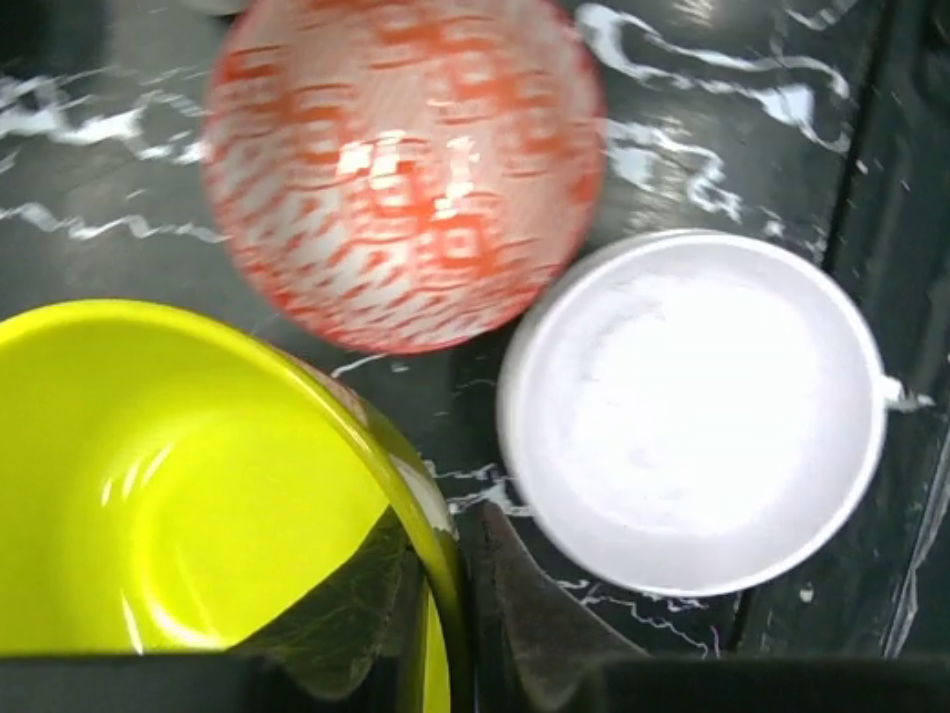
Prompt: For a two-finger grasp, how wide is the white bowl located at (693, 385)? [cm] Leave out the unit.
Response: 11.0

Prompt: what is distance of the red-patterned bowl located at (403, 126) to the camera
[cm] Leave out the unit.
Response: 27.2

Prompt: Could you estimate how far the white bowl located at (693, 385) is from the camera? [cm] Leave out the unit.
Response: 27.2

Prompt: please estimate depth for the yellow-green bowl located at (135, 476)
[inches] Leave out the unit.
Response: 6.5

